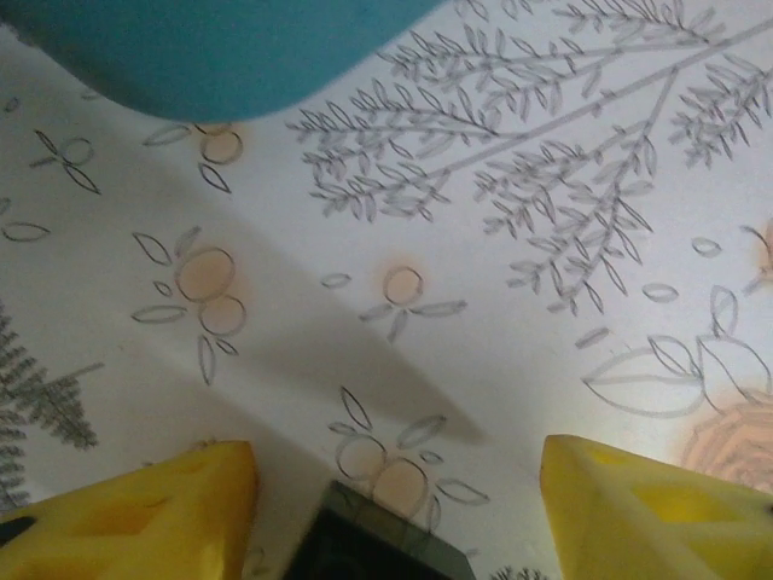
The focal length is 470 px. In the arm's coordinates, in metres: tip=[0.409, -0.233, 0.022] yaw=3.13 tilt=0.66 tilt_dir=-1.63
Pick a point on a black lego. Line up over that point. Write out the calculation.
Black lego: at (376, 545)
Spot straight below the gripper: (399, 460)
Gap right in the image ≈ -0.005 m
Gap up in the image ≈ -0.011 m
Image right, in the arm's axes = (cos(yaw), sin(yaw)) = (cos(3.13), sin(3.13)) = (-1.000, 0.012)
Image up, in the arm's axes = (-sin(yaw), cos(yaw)) = (-0.012, -1.000)
Move = gap right × image right + gap up × image up = -0.005 × (-1.000, 0.012) + (-0.011) × (-0.012, -1.000) = (0.005, 0.011) m
Target = tip + move = (0.409, -0.233) + (0.005, 0.011) = (0.414, -0.222) m
Distance to move = √(0.005² + 0.011²) = 0.012 m
Lined up before moving (within 0.02 m)? 0.012 < 0.02, so yes
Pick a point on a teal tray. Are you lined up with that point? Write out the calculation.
Teal tray: at (218, 50)
Spot straight below the gripper: (399, 460)
Gap right in the image ≈ -0.029 m
Gap up in the image ≈ 0.067 m
Image right, in the arm's axes = (cos(yaw), sin(yaw)) = (cos(3.13), sin(3.13)) = (-1.000, 0.012)
Image up, in the arm's axes = (-sin(yaw), cos(yaw)) = (-0.012, -1.000)
Move = gap right × image right + gap up × image up = -0.029 × (-1.000, 0.012) + 0.067 × (-0.012, -1.000) = (0.028, -0.067) m
Target = tip + move = (0.409, -0.233) + (0.028, -0.067) = (0.437, -0.300) m
Distance to move = √(0.028² + (-0.067)²) = 0.073 m
Lined up (within 0.02 m)? 0.073 ≥ 0.02, so no
